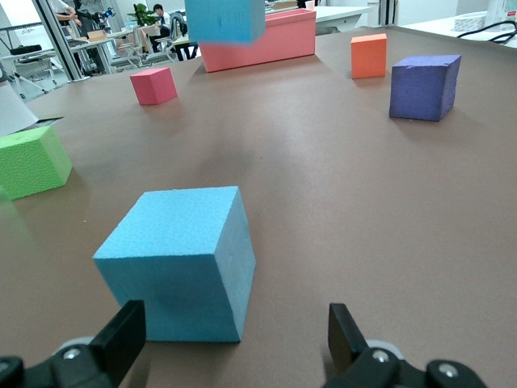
Right now, the blue block @ (178, 254) is 2 inches from the gripper tips.
